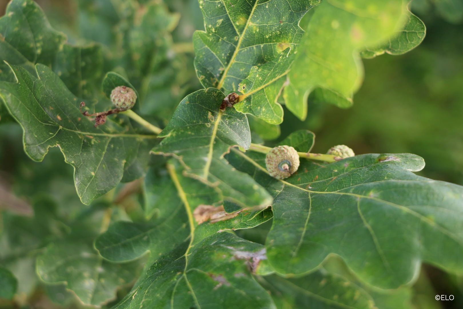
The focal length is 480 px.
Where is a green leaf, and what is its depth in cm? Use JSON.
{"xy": [171, 220], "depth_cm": 19.1}
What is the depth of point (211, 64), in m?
0.171
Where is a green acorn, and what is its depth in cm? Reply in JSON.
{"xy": [282, 161], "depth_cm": 16.9}
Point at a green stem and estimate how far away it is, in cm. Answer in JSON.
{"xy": [301, 154], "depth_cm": 17.7}
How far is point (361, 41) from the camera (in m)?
0.114
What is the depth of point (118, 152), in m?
0.173
